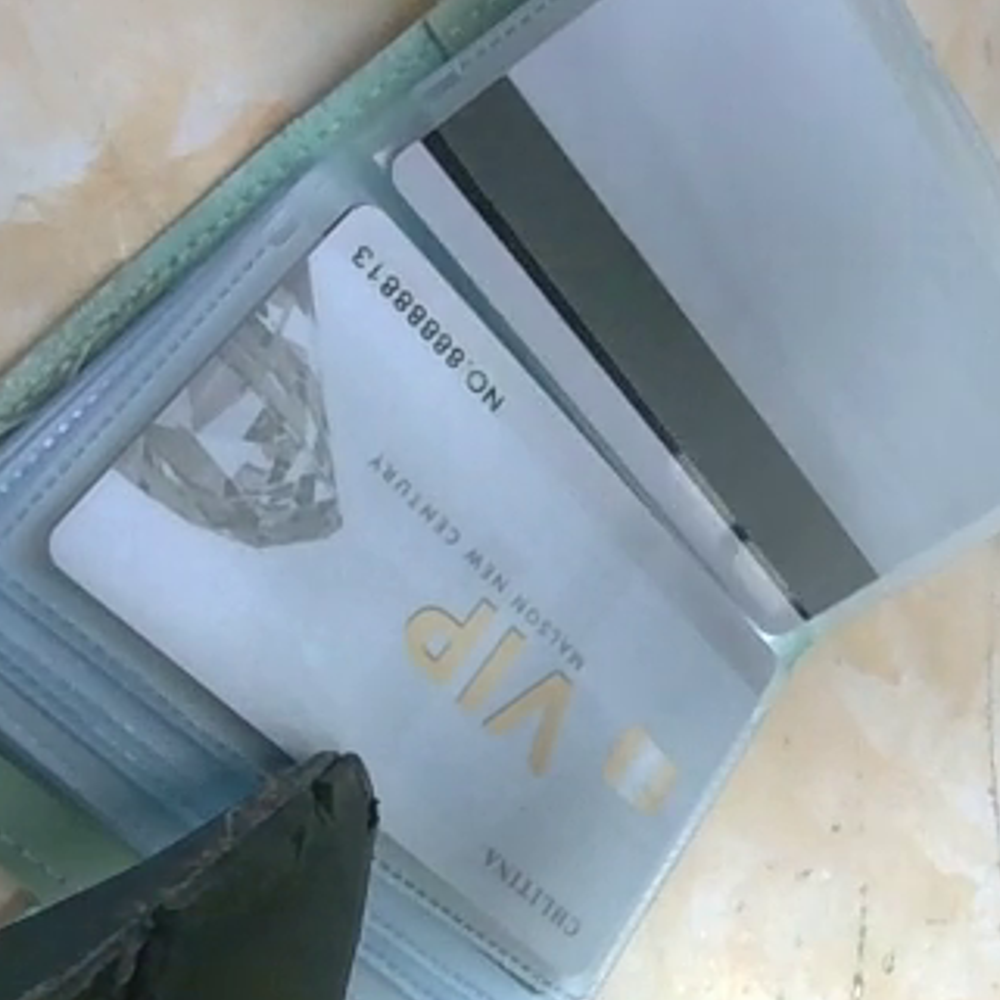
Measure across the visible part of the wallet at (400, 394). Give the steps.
Physical size: about 9.8 cm
Edges: (208, 194), (741, 749)
Size in the image = sqrt((741 - 208)^2 + (749 - 194)^2) = 769 px
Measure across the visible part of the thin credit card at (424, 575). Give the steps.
Physical size: about 8.5 cm
Edges: (200, 372), (691, 818)
Size in the image = sqrt((691 - 200)^2 + (818 - 372)^2) = 663 px
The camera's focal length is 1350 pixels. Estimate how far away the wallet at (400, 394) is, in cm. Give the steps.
Distance = focal length * physical size / size in the image = 1350 * 9.8 / 769 = 17.2 cm
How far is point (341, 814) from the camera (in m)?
0.138
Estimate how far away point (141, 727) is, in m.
0.141
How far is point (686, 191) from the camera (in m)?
0.166
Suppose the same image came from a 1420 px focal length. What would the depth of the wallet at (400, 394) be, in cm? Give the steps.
Distance = focal length * physical size / size in the image = 1420 * 9.8 / 769 = 18.1 cm
